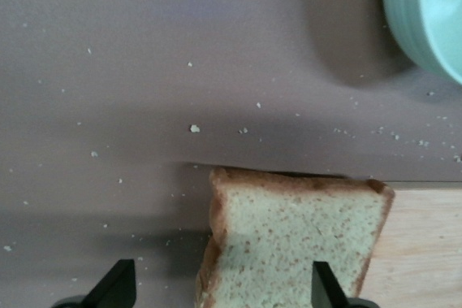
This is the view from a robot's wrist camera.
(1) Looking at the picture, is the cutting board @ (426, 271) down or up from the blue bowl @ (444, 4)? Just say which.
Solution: Down.
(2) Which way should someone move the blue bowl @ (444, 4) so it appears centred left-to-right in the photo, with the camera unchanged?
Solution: Left.
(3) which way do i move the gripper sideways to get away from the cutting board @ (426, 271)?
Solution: Left.
